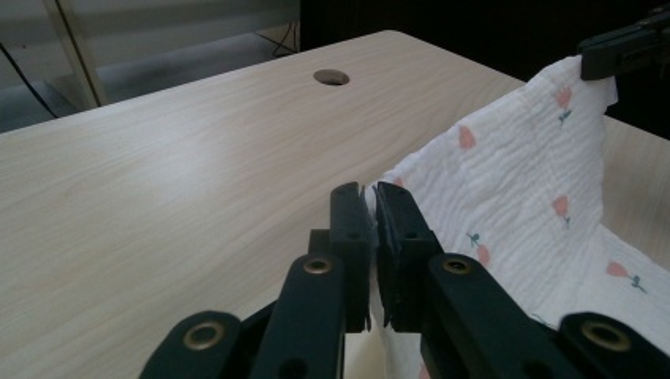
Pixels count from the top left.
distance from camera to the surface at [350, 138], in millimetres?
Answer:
Around 361 millimetres
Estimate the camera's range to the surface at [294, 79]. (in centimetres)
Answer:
Around 44.4 centimetres
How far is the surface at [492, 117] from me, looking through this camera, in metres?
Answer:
Around 0.199 metres
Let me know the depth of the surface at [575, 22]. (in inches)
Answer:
Around 28.3 inches
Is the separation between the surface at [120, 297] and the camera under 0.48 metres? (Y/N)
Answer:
Y
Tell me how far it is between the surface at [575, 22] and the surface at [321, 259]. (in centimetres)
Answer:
Around 90.1 centimetres
